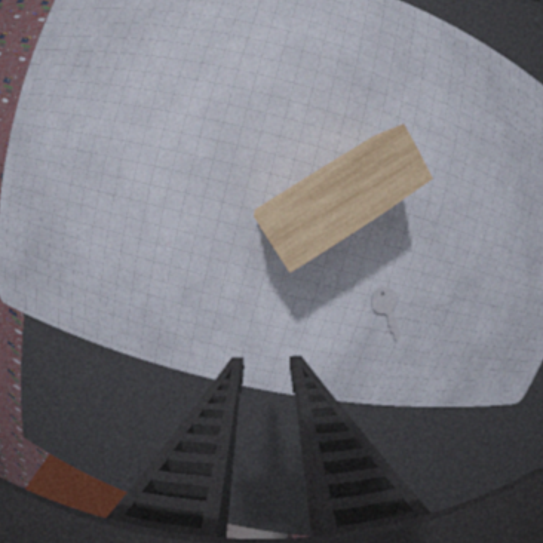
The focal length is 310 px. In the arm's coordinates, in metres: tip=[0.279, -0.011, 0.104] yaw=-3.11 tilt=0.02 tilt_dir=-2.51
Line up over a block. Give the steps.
Block: at (343, 196)
Going straight down, the gripper lands at: (263, 293)
Error right in the image ≈ 0.045 m
Error up in the image ≈ 0.073 m
Image right, in the arm's axes = (cos(yaw), sin(yaw)) = (cos(-3.11), sin(-3.11)) = (-1.000, -0.032)
Image up, in the arm's axes = (-sin(yaw), cos(yaw)) = (0.032, -1.000)
Move = error right × image right + error up × image up = 0.045 × (-1.000, -0.032) + 0.073 × (0.032, -1.000) = (-0.043, -0.074) m
Goal = tip + move = (0.279, -0.011) + (-0.043, -0.074) = (0.236, -0.085) m
Distance to move = √((-0.043)² + (-0.074)²) = 0.086 m
Lined up before the move (within 0.02 m)? 0.086 ≥ 0.02, so no
